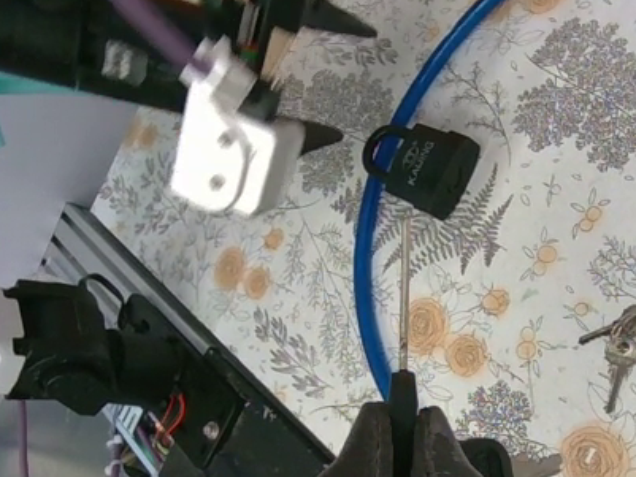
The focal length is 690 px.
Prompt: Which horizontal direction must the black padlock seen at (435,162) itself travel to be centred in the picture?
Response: left

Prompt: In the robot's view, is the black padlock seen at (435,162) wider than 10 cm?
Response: No.

